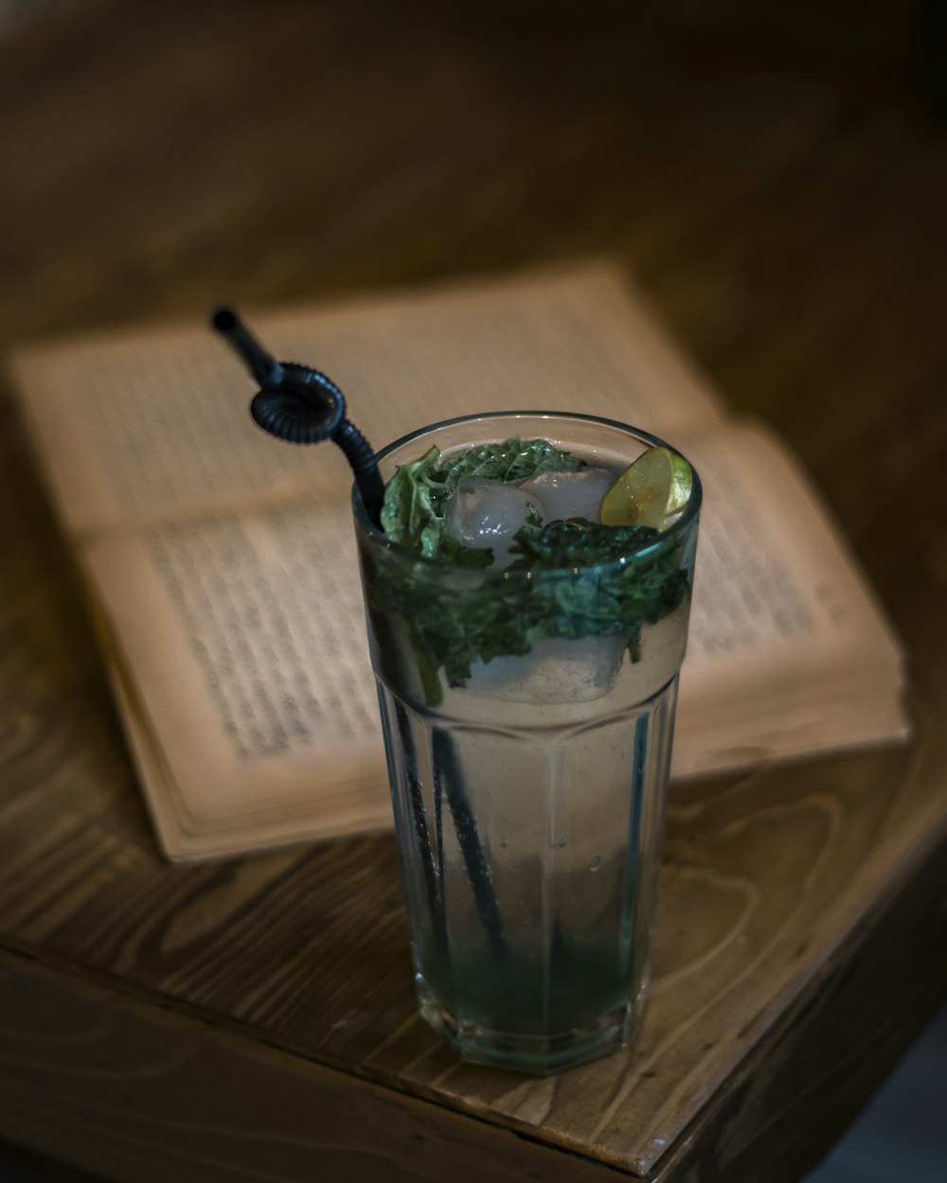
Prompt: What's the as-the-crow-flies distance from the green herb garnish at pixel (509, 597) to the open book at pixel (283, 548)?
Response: 267 mm

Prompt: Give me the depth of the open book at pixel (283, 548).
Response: 748 mm

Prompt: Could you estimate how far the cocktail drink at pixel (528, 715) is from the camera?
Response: 514 mm

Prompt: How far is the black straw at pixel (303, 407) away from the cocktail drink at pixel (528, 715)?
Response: 85 mm

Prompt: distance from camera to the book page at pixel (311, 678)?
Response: 694 mm

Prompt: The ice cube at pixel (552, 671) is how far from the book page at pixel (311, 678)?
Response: 201 mm

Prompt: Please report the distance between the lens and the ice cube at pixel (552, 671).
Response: 505 mm

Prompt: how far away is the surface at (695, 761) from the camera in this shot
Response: 681 mm

